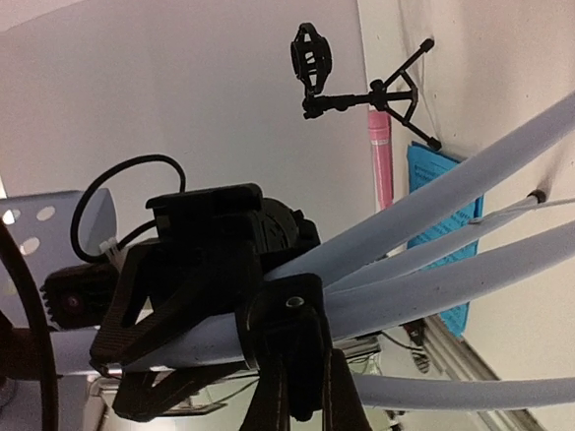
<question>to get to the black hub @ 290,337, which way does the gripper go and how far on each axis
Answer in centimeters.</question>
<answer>0.4 to the left, 1.1 up and 0.4 forward</answer>
